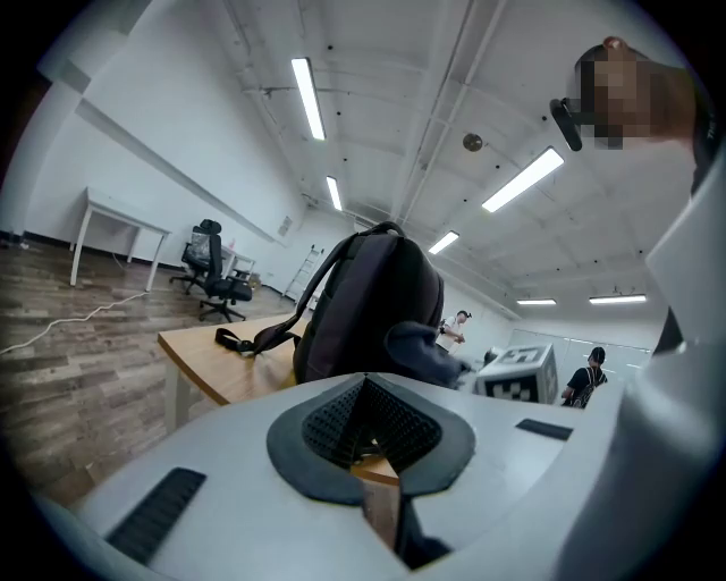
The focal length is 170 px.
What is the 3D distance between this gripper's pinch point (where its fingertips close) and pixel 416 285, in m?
0.161

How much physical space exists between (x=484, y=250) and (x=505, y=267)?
90.0 cm

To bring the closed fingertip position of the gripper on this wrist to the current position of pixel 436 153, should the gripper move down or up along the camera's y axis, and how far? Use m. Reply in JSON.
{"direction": "up", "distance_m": 2.127}

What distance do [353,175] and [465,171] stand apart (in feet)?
7.874

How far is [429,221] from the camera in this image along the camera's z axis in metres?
4.128

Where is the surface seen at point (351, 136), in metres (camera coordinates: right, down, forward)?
(-0.224, -2.739, 2.444)

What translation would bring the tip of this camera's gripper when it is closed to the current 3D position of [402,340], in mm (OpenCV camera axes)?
(46, 17, 122)

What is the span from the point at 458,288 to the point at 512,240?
212.9 centimetres

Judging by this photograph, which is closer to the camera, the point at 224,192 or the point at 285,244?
the point at 224,192

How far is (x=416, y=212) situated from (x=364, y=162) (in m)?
1.771

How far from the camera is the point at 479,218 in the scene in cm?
310.4

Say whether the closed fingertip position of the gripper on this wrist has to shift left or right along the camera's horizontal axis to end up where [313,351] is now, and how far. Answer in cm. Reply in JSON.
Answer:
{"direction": "left", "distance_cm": 7.9}

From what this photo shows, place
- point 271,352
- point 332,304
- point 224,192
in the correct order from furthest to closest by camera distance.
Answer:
1. point 224,192
2. point 271,352
3. point 332,304

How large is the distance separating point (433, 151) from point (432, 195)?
3.710 ft

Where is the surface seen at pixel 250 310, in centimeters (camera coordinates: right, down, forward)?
(-200.5, 34.3, 271.2)

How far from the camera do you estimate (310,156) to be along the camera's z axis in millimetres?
3116

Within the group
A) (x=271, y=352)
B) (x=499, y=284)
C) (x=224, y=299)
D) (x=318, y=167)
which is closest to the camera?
(x=271, y=352)

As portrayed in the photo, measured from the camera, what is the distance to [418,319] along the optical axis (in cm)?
24.4

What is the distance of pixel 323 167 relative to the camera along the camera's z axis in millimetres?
3400

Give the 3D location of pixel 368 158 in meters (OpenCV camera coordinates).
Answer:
(0.084, -2.576, 2.852)

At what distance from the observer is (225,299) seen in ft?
5.648

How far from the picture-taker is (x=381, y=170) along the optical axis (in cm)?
305.9

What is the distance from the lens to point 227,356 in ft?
1.080

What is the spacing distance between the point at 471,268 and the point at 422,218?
2073 millimetres

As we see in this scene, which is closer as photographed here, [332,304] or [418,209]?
[332,304]

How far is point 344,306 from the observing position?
0.232m
